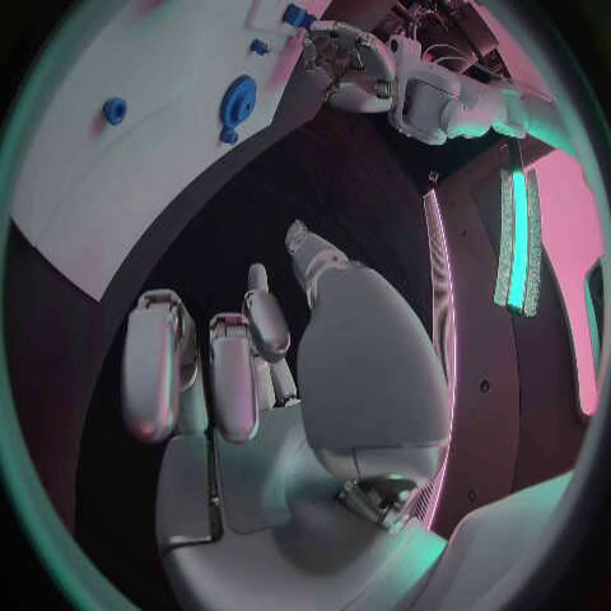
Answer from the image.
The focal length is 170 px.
- Could you estimate how far the point at 442,262 is from the camera in centimetres? A rough figure will do. Format: JSON
- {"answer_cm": 177}
- Along the viewing direction, how far away is the point at 433,206 in centimetres? A rough figure will do. Format: JSON
- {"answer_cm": 205}
- Distance from the point at 223,133 to the point at 442,262 in centimetres? A rough figure will do. Format: JSON
- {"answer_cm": 252}
